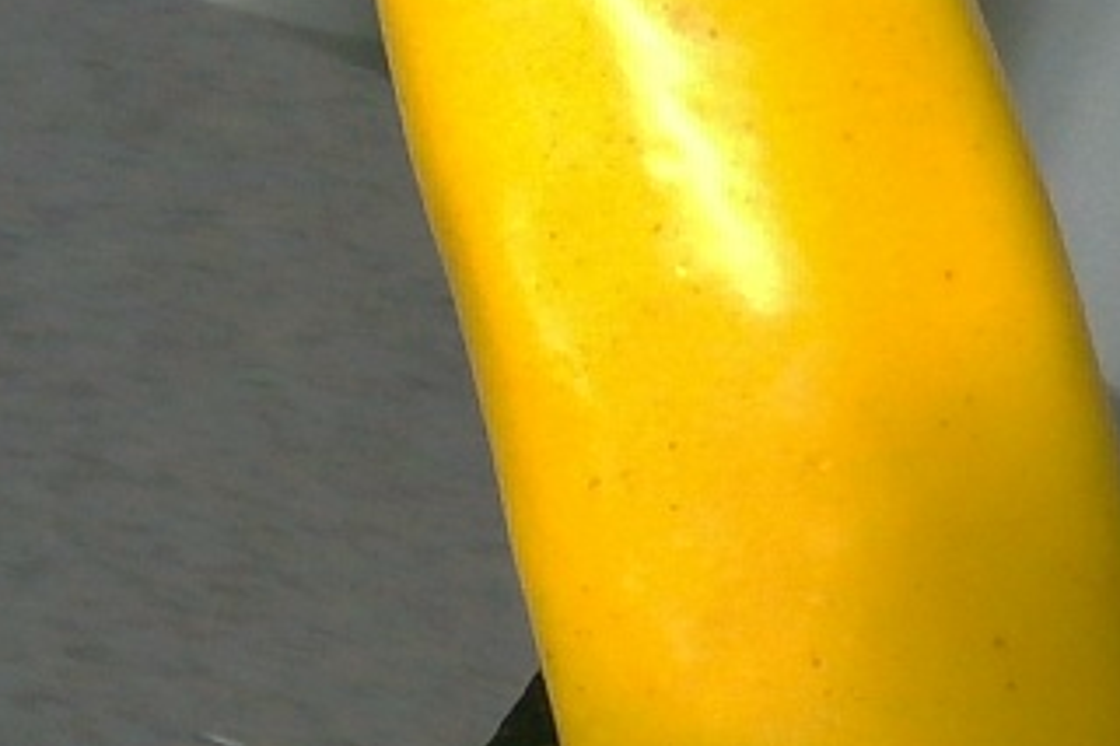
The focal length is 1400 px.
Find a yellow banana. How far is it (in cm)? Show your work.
Location: (722, 281)
Edges: (484, 405), (1076, 294)
Size in the image = √((1076 − 484)² + (405 − 294)²) = 602 px
Real size ≈ 3.3 cm
Depth = focal length × real size / size in the image = 1400 × 3.3 / 602 = 7.7 cm
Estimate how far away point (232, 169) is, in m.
0.410
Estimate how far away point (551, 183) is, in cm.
7.4
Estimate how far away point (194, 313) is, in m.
0.379
